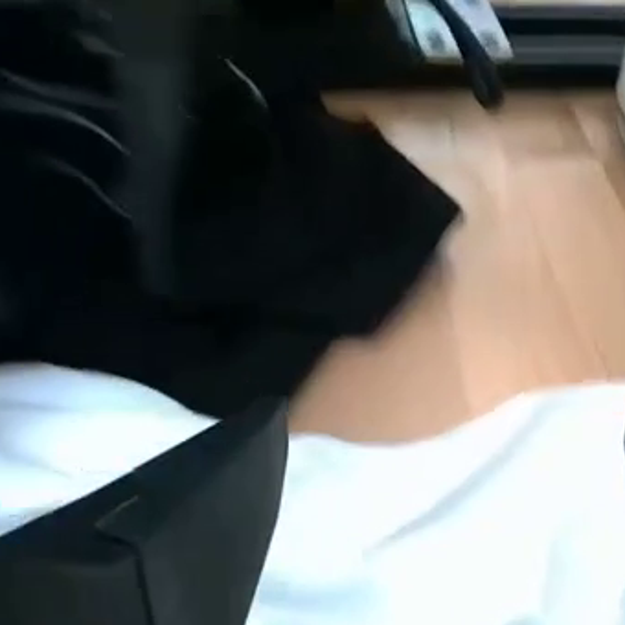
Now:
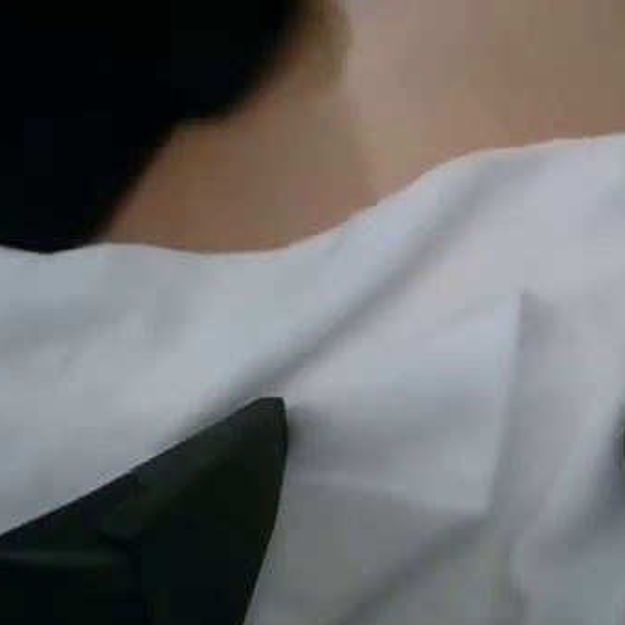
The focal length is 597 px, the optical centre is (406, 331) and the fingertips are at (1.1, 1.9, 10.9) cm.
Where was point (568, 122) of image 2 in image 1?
[605, 367]
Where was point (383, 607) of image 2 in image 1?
out of view
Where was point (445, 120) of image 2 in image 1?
[519, 357]
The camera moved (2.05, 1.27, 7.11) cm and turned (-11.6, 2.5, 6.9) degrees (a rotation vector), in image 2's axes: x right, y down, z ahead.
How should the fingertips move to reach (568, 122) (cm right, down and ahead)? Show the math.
Same point in image 1: (605, 367)
Lens distortion: small
With the camera's turn undone = (605, 367) rotated by (11.6, -2.5, -6.9) degrees = (574, 223)
Parallax in y = 223 − 122 = 101 px
Pixels from centre = 223 − 331 = -108 px
Depth = (focal length × move down − pixels from centre × move ahead) ÷ parallax = (597 × 1.27 − (-108) × 7.11) ÷ 101 = (758.19 − (-767.88)) ÷ 101 = 1526.07 ÷ 101 = 15.1 cm
Right of the camera = (x − centre x) × depth ÷ focal length = (568 − 406) × 15.1 ÷ 597 = 4.1 cm
Down from the camera = (y − centre y) × depth ÷ focal length = (122 − 331) × 15.1 ÷ 597 = -5.3 cm
From the fingertips = (right, down, depth) − fingertips = (4.1, -5.3, 15.1) − (1.1, 1.9, 10.9) = (3.0, -7.2, 4.2) cm
Between the fingers? no
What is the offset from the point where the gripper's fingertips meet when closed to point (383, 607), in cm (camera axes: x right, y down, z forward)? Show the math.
Same point in image 1: out of view, so can't triangulate
Depth by eye ≈ 9.9 cm
Right of the camera = (x − centre x) × depth ÷ focal length = (383 − 406) × 9.9 ÷ 597 = -0.4 cm
Down from the camera = (y − centre y) × depth ÷ focal length = (607 − 331) × 9.9 ÷ 597 = 4.6 cm
From the fingertips = (right, down, depth) − fingertips = (-0.4, 4.6, 9.9) − (1.1, 1.9, 10.9) = (-1.5, 2.7, -1.0) cm
Between the fingers? no
